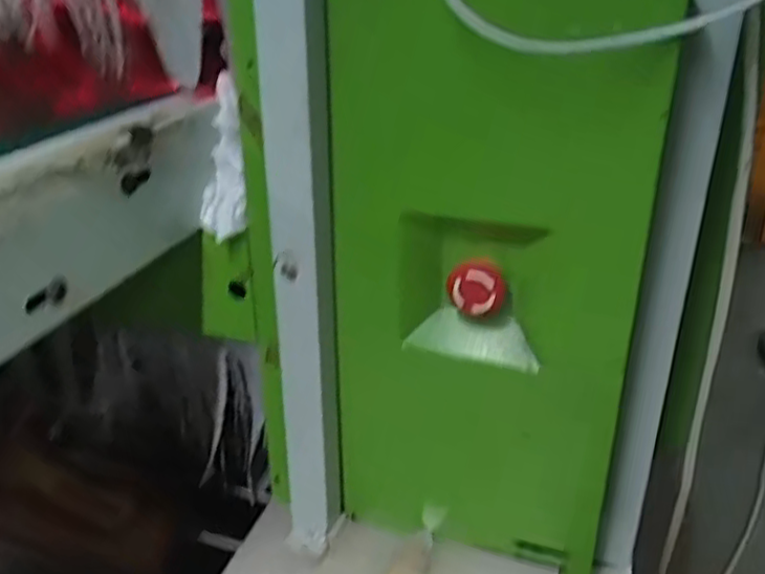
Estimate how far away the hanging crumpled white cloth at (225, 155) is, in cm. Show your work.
Edges: (223, 71), (223, 241)
Actual size ≈ 11.8 cm
Apparent size = 241 − 71 = 170 px
Focal length ≈ 740 px
Distance = focal length × actual size ÷ apparent size = 740 × 11.8 ÷ 170 = 51.4 cm
